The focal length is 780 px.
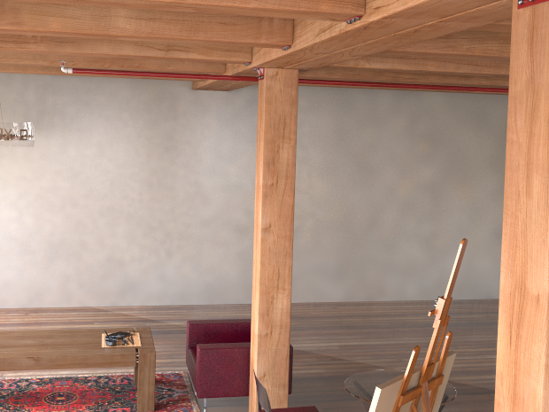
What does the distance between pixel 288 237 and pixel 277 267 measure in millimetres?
266

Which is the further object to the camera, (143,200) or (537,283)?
(143,200)

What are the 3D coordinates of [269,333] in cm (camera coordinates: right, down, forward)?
(-4, 109, 680)

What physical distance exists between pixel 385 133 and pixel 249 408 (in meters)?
5.80

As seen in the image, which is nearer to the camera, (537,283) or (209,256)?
(537,283)

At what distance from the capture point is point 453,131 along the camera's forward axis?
39.3 feet

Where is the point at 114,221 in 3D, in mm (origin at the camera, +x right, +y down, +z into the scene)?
(-2239, 208, 11046)

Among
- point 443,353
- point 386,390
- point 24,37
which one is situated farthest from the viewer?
point 24,37

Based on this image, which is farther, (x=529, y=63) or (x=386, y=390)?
(x=386, y=390)

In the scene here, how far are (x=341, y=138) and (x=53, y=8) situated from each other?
23.8 feet

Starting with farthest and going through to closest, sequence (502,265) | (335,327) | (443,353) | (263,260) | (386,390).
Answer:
1. (335,327)
2. (263,260)
3. (443,353)
4. (386,390)
5. (502,265)

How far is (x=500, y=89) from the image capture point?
7945 millimetres

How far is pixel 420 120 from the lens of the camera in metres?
11.9

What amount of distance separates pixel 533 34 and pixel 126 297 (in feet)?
30.8

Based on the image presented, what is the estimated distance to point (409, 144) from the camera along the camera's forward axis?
38.9 ft

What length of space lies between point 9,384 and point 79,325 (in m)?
2.38

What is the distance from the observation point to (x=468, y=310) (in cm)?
1156

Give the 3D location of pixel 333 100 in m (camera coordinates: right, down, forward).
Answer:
(0.87, -1.56, 11.53)

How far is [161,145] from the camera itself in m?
11.1

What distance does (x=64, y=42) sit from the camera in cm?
620

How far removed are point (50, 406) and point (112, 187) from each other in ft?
14.3

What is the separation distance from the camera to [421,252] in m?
12.1

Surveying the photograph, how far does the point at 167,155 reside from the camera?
36.4ft
